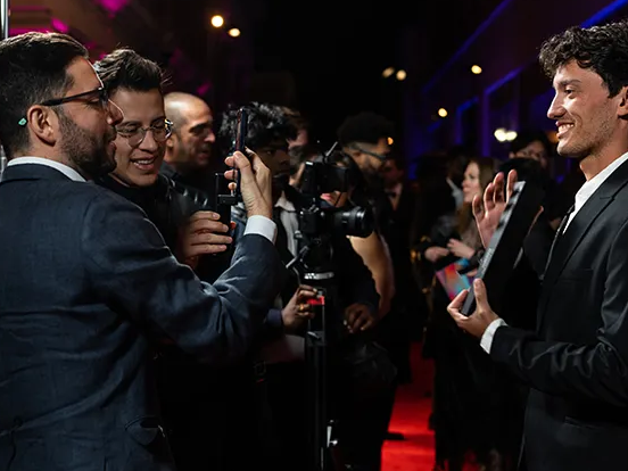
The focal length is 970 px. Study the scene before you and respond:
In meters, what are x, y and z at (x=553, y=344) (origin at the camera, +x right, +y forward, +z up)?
(0.61, 2.47, -0.28)

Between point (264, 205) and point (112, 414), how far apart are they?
25.6 inches

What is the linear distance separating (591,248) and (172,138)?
1.61 meters

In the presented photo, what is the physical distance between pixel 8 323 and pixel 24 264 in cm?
14

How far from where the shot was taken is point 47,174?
2.11 m

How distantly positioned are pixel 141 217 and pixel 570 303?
1132 mm

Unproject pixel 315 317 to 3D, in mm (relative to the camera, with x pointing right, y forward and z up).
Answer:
(6, 3515, -299)

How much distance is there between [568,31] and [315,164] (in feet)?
3.92

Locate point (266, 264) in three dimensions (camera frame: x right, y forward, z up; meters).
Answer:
(-0.11, 2.23, -0.07)

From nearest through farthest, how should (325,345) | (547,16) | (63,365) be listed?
(63,365) < (325,345) < (547,16)

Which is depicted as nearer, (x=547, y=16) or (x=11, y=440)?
(x=11, y=440)

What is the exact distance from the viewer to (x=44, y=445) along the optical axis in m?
2.01

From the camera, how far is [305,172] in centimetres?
359

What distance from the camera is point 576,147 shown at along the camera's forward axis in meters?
2.59

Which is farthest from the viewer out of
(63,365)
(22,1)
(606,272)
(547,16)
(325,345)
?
(547,16)

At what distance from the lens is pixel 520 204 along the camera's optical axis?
9.31 ft

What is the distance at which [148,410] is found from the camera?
208 cm

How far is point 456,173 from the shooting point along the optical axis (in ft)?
27.7

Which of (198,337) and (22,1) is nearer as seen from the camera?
(198,337)

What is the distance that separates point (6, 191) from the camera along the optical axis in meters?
2.13

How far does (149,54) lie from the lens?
3835mm

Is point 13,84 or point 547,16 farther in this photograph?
point 547,16

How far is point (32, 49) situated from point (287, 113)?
1.94 metres
